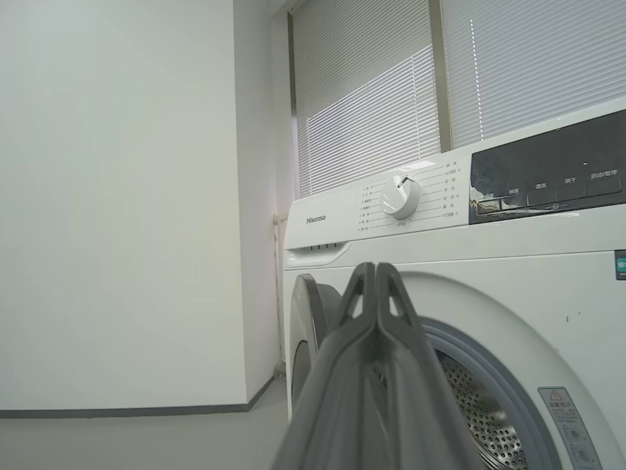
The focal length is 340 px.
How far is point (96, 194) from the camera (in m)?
1.55
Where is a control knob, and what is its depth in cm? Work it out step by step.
Pixel: (401, 190)
Edges: (390, 215), (408, 178)
Size in pixels = √((408 - 390)² + (215 - 178)²) = 41 px
True size ≈ 5.1 cm
Distance from the camera = focal length · true size / size in pixels = 340 · 5.1 / 41 = 42.3 cm
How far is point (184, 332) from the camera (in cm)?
157.2
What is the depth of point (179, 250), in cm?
160.1
